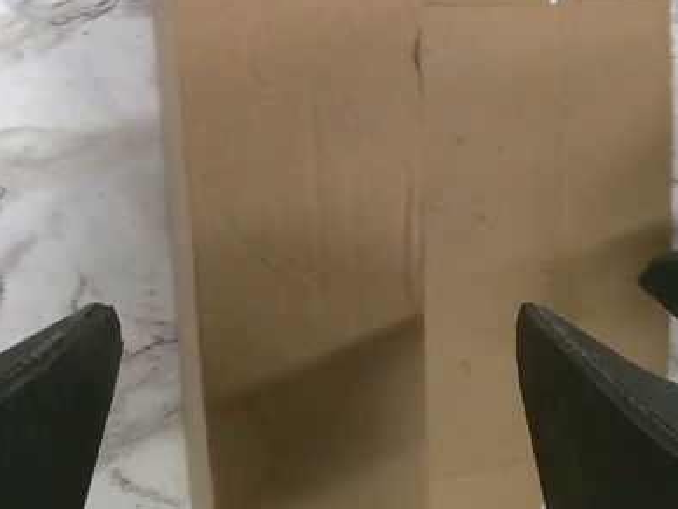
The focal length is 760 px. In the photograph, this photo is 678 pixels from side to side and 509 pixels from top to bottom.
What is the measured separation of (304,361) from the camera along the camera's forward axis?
16.0 centimetres

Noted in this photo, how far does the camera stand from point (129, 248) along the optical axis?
23.5cm

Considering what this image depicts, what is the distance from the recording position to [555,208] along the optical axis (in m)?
0.278

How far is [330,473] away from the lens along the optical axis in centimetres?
16.7

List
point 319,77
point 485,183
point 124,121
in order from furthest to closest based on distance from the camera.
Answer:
1. point 485,183
2. point 124,121
3. point 319,77

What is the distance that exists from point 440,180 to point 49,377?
6.79 inches

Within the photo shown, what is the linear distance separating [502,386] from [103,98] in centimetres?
17.3

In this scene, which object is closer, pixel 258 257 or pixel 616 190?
pixel 258 257

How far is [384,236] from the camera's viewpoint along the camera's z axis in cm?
16.0

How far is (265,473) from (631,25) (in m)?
0.215

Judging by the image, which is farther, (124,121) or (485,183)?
(485,183)

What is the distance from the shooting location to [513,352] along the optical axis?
282 mm

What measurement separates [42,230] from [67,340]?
0.114 metres

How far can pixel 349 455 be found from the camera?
0.167 metres

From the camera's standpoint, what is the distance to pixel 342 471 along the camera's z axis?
16.8cm

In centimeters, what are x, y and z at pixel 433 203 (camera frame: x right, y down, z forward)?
(3.3, -1.8, 26.2)

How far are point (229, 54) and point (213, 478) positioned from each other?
8.7 centimetres

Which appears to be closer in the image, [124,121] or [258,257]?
[258,257]

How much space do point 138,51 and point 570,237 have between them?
6.58 inches

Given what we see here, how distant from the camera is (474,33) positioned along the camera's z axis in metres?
0.258

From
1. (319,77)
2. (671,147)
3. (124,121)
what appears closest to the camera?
(319,77)

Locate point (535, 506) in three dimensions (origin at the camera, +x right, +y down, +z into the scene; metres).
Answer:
(0.077, 0.099, 0.298)

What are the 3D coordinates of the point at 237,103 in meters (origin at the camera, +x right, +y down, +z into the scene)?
(-0.020, -0.029, 0.146)
